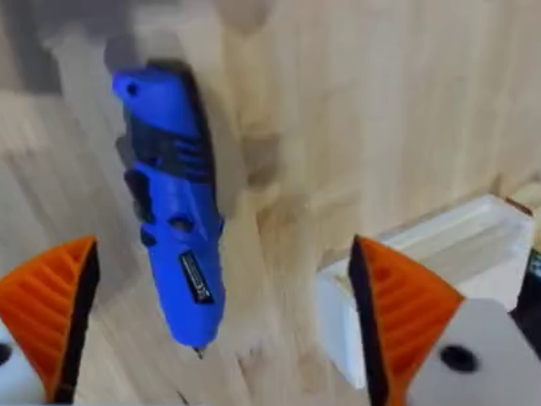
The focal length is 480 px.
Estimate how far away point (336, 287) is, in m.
0.41
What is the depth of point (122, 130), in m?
0.29
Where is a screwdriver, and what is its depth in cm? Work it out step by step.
Location: (169, 199)
Endpoints: (137, 212), (215, 200)
Size in pixels = sqrt((215 - 137)^2 + (212 - 200)^2) = 79 px
Actual size ≈ 4.7 cm
Distance from the camera = focal length * actual size / size in pixels = 480 * 4.7 / 79 = 28.6 cm
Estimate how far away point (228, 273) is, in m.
0.38
